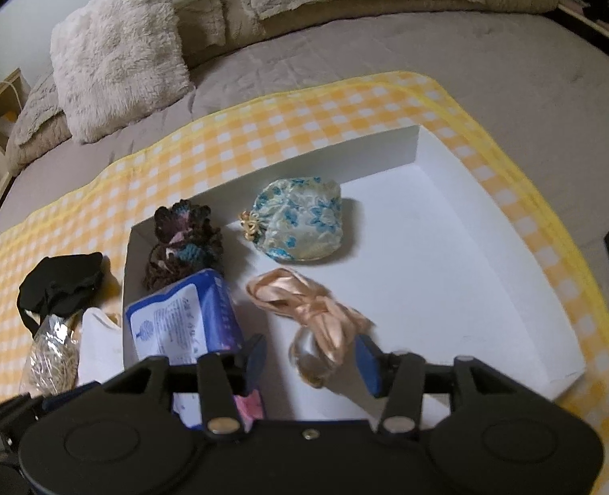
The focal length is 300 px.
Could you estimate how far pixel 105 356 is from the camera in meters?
0.240

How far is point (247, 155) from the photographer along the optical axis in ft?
1.202

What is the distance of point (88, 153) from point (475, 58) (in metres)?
0.844

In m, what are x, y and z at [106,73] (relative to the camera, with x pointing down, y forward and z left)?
(-0.373, 0.445, 0.417)

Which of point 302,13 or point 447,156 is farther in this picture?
point 302,13

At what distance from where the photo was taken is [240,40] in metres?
0.612

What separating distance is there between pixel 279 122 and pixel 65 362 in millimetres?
413

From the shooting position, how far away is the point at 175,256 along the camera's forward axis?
0.768 ft

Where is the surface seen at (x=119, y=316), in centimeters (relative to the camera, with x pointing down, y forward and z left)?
(7.3, 28.2, 20.7)

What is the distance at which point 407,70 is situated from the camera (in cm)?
42.4

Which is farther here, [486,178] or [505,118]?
[505,118]

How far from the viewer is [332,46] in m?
0.528

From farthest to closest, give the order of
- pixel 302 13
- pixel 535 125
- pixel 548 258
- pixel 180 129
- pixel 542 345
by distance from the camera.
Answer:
pixel 302 13 > pixel 180 129 > pixel 535 125 > pixel 548 258 > pixel 542 345

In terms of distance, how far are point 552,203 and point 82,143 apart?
917 millimetres

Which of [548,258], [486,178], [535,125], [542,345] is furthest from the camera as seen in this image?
[535,125]

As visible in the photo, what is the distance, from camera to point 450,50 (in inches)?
17.92

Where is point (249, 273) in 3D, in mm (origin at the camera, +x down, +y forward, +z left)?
(23, 271, 50)

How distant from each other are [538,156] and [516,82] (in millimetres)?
216

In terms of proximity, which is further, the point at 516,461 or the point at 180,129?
the point at 180,129

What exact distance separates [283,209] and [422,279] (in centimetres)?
12.9

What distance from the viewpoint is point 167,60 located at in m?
0.484

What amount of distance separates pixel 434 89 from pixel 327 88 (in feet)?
0.545

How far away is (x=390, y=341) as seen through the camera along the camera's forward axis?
21.4 cm
